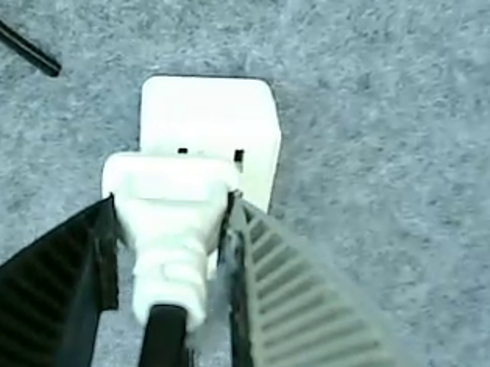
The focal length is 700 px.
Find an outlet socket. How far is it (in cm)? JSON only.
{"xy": [206, 114], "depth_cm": 14.7}
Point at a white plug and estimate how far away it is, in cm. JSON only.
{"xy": [163, 188], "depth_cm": 14.0}
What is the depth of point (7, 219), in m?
0.187
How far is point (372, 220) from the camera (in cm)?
18.7
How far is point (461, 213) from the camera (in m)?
0.186
